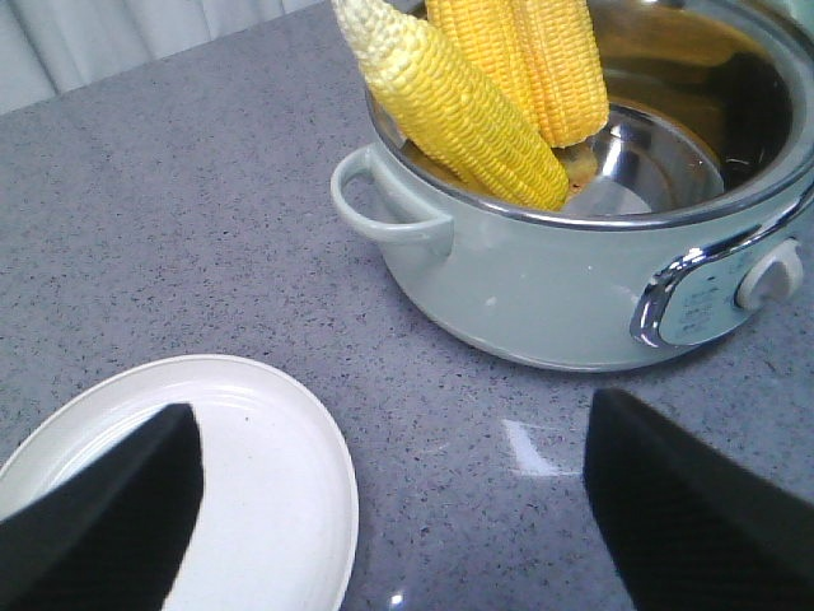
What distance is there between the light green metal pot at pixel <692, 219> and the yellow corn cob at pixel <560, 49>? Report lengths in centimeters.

15.9

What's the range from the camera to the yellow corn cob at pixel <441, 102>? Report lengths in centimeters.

28.6

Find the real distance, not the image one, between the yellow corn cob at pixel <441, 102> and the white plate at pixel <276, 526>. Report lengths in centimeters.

22.5

